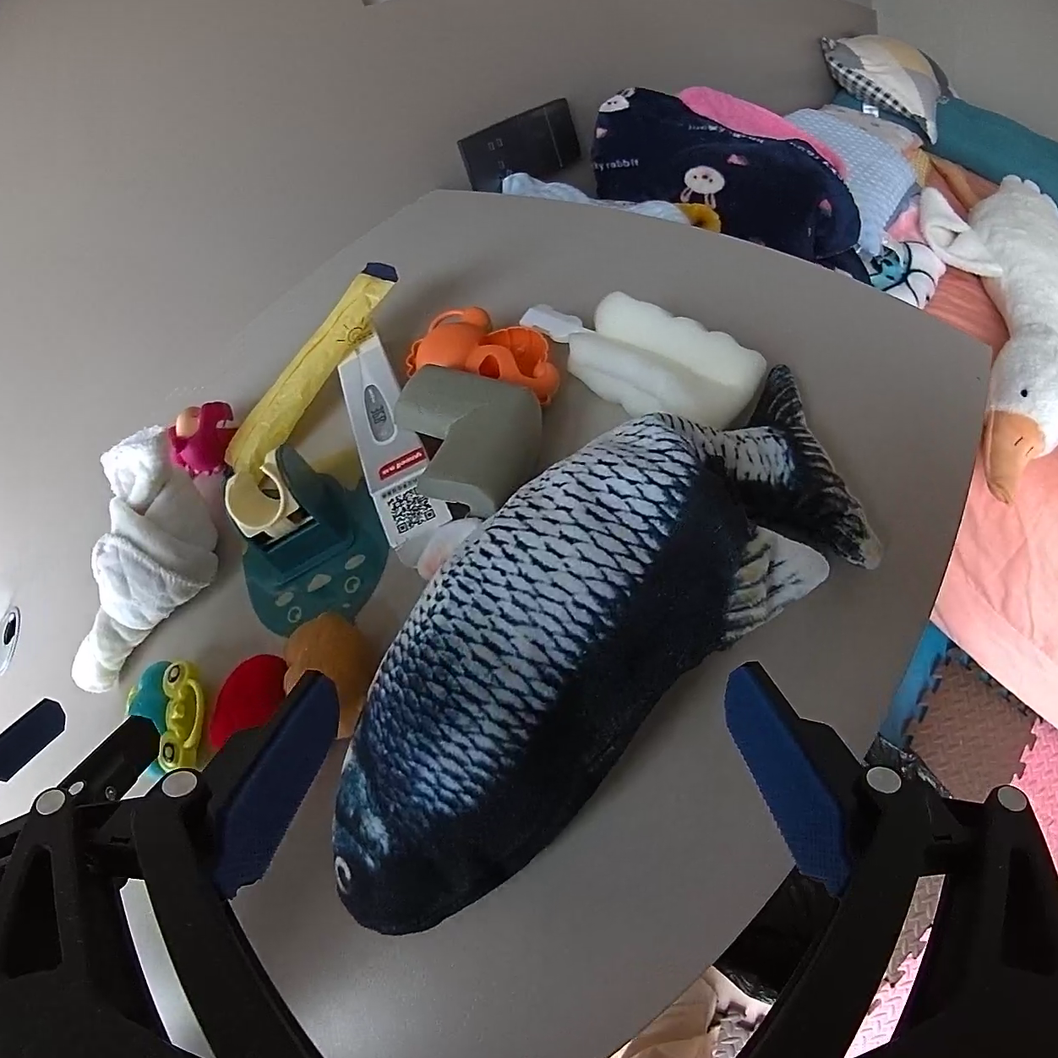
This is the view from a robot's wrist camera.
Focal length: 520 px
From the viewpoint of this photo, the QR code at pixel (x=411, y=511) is 193 millimetres away.
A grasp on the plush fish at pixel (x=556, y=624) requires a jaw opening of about 71 millimetres.
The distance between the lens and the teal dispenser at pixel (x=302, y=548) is 215 millimetres.
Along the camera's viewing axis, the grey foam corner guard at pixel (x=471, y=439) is 191 millimetres out.
